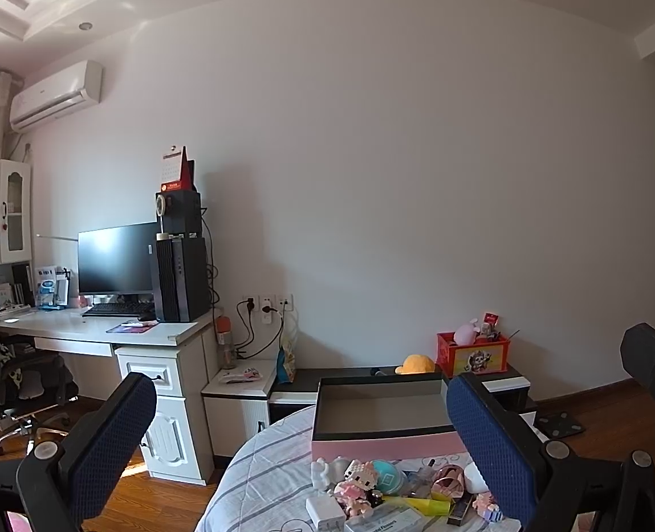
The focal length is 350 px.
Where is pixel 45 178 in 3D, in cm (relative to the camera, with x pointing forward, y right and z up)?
(176.7, -189.7, 61.8)

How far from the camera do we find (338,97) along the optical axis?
1677 mm

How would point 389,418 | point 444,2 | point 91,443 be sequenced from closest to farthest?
point 91,443 → point 389,418 → point 444,2

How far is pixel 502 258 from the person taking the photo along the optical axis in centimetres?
169.6

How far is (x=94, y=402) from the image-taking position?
1.867 metres

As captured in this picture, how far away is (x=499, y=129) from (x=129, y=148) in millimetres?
2092

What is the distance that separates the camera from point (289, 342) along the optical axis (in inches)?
65.68

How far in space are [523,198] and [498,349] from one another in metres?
0.814

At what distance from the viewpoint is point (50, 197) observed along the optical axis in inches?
69.73

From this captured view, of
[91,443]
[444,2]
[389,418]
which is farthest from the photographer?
[444,2]

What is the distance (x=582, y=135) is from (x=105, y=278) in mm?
2901

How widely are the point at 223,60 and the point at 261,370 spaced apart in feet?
5.546

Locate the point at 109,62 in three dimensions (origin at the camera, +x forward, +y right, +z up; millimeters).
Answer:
(1698, -1399, 1365)

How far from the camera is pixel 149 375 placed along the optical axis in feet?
4.023

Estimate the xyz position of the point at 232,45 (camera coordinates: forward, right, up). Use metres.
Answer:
(1.671, -0.513, 1.267)

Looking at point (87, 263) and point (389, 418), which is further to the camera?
point (87, 263)

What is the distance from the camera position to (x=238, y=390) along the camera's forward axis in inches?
55.38

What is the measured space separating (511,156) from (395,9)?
1.070 m

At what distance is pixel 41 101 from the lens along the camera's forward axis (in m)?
1.545

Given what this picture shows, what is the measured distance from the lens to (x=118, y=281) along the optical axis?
5.264 ft

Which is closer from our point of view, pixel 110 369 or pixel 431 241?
pixel 431 241

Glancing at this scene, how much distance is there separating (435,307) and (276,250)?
85.2 cm

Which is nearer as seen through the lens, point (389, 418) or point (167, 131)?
point (389, 418)
